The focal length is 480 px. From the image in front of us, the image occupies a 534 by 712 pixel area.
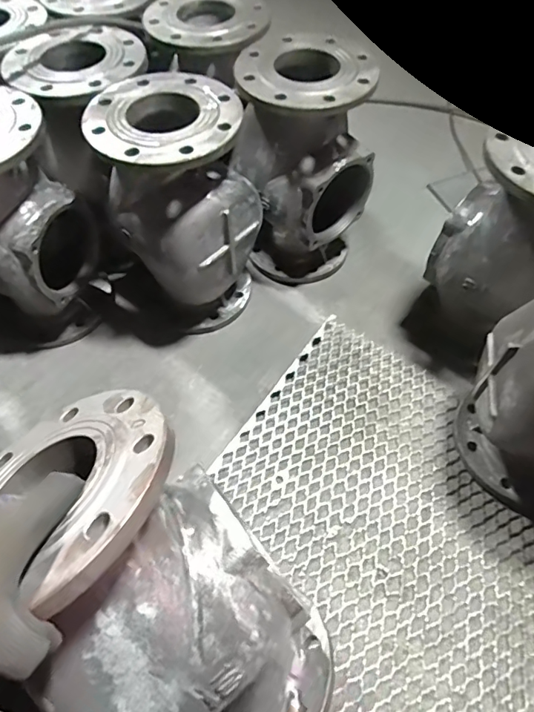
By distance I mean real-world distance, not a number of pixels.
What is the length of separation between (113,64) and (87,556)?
0.714m

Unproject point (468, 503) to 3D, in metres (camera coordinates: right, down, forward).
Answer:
(0.304, 0.224, 0.729)

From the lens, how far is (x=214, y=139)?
624mm

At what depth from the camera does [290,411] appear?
80.1 cm

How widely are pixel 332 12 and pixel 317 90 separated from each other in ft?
4.241

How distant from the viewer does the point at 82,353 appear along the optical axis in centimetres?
88.2

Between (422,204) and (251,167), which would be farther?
(422,204)

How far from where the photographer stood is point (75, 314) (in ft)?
2.939

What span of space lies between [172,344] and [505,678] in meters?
0.704

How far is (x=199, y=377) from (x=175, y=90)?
0.449 metres

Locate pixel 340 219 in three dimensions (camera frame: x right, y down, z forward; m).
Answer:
(0.138, -0.259, 0.911)

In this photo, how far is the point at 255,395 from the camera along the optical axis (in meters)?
0.826

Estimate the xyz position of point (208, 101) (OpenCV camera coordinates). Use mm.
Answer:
(-80, -350, 662)

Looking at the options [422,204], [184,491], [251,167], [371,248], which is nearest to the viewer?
[184,491]

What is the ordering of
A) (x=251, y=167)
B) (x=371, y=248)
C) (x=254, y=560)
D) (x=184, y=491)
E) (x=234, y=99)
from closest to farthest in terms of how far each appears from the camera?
(x=254, y=560) → (x=184, y=491) → (x=234, y=99) → (x=251, y=167) → (x=371, y=248)

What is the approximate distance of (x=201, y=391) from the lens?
84.0 cm

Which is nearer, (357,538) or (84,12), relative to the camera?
(357,538)

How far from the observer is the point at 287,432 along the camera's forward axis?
30.92 inches

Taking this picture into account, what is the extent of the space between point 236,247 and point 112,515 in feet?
1.768

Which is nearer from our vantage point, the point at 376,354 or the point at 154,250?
the point at 154,250

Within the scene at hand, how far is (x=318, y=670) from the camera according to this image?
52.0cm

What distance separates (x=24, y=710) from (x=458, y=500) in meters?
0.634

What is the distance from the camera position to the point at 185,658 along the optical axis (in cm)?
37.8
